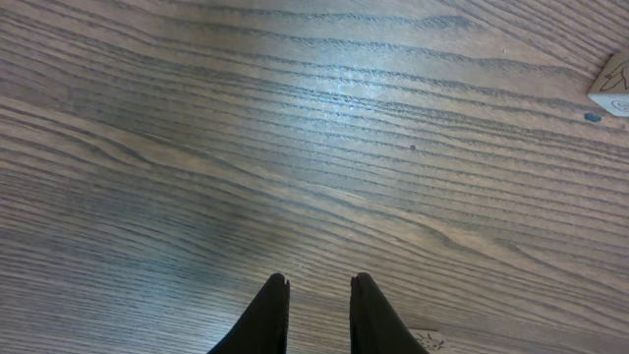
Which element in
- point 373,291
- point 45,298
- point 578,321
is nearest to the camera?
point 373,291

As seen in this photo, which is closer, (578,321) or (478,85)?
(478,85)

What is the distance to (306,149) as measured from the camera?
0.616ft

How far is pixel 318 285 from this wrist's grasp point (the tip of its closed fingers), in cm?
12.4

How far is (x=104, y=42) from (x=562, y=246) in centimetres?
32.5

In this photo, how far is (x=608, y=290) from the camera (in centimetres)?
25.7

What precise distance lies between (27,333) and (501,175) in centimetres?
31.4

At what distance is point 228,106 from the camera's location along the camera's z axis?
17.5 centimetres

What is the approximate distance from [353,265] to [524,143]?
0.458 ft

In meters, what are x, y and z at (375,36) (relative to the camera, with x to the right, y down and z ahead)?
(0.033, -0.079, 0.178)

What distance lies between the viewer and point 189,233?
18.9 cm

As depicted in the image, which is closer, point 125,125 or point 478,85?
point 125,125

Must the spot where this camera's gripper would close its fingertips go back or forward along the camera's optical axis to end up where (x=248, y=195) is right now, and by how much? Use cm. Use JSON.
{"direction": "forward", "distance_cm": 9.4}

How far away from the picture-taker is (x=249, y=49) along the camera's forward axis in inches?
6.66

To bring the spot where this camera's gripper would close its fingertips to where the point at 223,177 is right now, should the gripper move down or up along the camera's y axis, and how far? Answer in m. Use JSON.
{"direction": "up", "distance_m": 0.034}

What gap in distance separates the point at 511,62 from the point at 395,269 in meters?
0.15

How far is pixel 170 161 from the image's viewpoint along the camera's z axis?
0.581ft

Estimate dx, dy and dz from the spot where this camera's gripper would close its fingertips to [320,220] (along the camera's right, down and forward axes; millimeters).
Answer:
(4, -7, 106)

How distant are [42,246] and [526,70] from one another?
0.999 feet

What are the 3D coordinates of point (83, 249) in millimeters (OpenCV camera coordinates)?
(-134, 41, 182)

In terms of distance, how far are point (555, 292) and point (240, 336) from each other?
284 millimetres

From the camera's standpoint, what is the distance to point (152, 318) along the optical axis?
0.20 metres

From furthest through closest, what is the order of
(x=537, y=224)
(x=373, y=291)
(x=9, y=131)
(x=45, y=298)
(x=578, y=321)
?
(x=578, y=321)
(x=537, y=224)
(x=45, y=298)
(x=9, y=131)
(x=373, y=291)

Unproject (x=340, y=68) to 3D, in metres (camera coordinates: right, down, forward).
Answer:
(0.014, -0.061, 0.179)

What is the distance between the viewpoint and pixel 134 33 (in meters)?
0.16

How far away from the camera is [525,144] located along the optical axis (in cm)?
21.0
